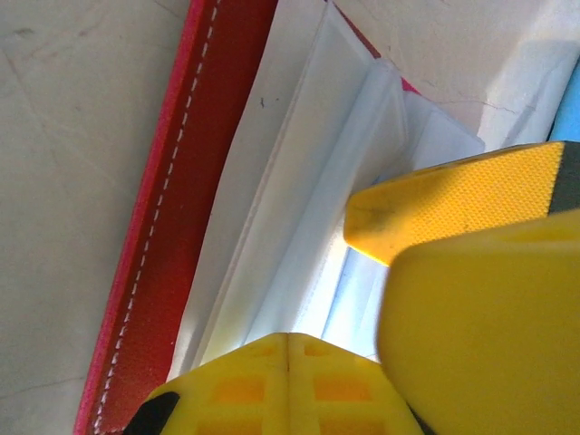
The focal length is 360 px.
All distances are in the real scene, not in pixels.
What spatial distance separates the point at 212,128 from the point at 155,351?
2.00 inches

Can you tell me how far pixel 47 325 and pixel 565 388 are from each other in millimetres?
73

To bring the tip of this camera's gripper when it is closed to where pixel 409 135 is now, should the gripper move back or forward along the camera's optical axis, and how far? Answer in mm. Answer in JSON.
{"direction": "forward", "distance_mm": 32}

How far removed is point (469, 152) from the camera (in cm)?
16.2

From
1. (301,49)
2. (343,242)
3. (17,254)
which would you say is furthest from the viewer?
(343,242)

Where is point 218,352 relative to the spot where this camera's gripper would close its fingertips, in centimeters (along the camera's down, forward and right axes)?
(0.1, 0.2, -1.8)

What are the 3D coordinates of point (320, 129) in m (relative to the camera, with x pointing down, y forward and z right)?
(-0.024, 0.096, 0.010)

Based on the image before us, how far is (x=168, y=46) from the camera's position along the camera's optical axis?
0.206 feet

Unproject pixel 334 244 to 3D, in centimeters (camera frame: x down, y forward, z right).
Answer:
(0.8, 11.4, 1.6)

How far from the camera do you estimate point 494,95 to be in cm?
18.1

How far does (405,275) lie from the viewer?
0.037 meters

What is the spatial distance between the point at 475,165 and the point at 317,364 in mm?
68

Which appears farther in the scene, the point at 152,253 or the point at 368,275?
the point at 368,275

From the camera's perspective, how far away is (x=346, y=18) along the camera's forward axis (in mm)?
91

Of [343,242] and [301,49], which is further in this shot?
[343,242]

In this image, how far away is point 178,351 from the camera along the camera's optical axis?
0.277 feet

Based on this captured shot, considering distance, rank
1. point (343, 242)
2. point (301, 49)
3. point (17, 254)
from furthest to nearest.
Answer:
point (343, 242) → point (301, 49) → point (17, 254)

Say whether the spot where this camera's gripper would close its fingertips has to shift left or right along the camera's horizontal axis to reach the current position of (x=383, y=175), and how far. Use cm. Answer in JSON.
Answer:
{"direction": "right", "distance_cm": 3.3}

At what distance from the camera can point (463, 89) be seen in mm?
153

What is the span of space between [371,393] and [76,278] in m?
0.057

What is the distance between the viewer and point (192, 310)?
84 millimetres

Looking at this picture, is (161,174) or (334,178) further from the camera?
(334,178)

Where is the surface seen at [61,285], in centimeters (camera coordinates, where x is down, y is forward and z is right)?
(1.2, 6.2, -4.0)

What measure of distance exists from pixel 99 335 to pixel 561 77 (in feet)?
1.118

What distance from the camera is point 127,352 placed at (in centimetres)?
7.4

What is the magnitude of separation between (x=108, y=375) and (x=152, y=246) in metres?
0.029

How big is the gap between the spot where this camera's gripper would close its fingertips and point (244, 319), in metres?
0.015
